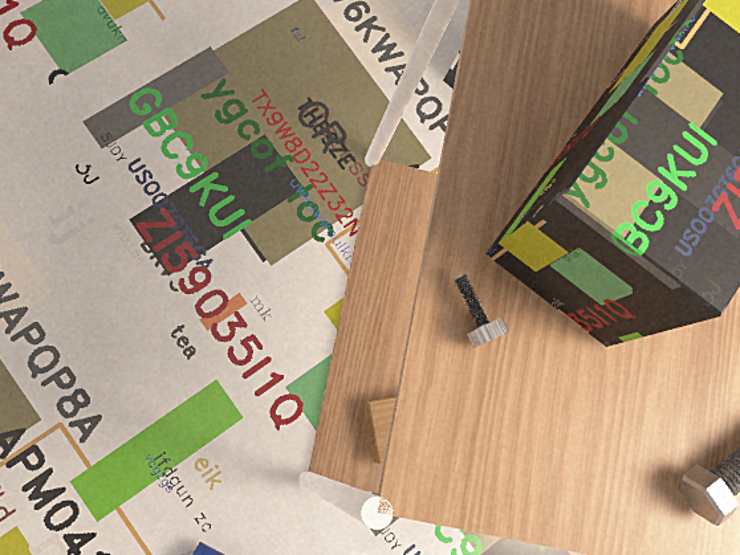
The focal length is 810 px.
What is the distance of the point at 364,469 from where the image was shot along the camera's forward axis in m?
0.57

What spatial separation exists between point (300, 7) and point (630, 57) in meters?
0.37

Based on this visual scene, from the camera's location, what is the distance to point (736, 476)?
29.1 centimetres

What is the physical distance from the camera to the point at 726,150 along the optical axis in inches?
9.67

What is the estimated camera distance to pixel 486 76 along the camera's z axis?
323mm

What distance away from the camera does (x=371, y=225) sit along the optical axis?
0.60 meters

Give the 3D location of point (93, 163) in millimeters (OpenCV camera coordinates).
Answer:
(-202, -83, 586)

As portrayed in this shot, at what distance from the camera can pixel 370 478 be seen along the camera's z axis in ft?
1.86

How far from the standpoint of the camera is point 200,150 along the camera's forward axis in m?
0.60

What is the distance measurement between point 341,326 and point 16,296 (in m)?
0.23

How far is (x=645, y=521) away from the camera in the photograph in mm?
296

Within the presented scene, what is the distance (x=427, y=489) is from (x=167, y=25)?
460mm

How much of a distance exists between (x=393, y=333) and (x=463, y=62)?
0.975 feet

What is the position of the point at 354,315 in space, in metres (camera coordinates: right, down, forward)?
(-0.011, 0.028, 0.589)

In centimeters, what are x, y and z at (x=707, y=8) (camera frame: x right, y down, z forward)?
(10.4, -8.3, 25.5)

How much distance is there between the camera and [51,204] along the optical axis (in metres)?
0.57

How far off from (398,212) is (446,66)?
13.0 cm
